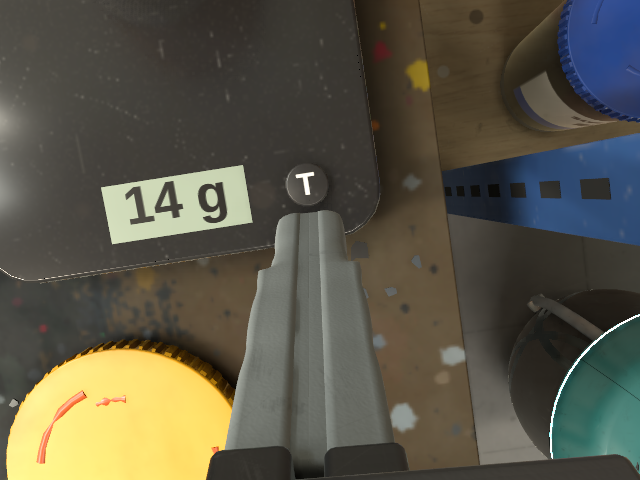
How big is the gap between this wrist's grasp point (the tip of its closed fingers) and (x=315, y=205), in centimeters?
3.6

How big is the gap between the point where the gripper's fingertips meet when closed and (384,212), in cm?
6.1

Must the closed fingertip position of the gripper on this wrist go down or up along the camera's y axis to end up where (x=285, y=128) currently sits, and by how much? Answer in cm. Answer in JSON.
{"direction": "up", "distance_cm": 4.4}

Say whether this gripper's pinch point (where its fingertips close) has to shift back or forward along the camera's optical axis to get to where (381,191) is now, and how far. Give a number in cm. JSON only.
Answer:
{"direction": "forward", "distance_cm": 5.0}

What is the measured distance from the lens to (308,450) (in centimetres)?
7.7

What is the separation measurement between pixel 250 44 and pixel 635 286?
1.071 m

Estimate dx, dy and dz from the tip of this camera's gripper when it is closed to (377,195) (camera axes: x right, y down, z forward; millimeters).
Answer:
(27, -16, 33)

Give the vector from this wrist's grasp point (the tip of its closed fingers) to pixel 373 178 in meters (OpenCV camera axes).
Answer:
(0.025, -0.023, 0.032)

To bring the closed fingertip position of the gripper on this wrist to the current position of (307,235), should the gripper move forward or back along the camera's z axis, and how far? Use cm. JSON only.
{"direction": "back", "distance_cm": 2.0}

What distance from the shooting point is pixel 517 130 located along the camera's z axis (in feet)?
1.527

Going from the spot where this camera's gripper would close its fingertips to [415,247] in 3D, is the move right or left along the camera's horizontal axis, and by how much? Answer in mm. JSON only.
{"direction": "right", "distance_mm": 46}

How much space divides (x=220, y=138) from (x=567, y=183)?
14.8 centimetres

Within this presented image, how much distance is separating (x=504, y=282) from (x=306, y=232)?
0.945 meters

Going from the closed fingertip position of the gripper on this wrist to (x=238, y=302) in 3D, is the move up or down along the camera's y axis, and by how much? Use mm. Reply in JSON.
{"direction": "down", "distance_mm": 31}

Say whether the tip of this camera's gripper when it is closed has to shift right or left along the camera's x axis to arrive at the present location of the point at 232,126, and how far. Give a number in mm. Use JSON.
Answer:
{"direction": "left", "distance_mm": 33}

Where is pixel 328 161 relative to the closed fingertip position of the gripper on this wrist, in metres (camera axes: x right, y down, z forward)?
(0.006, -0.030, 0.032)

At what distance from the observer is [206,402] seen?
21.6 cm

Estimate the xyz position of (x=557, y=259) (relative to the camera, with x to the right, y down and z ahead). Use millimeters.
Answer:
(490, 40, 1001)

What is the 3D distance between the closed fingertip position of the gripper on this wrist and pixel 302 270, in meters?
0.041

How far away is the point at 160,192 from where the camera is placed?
7.94 inches
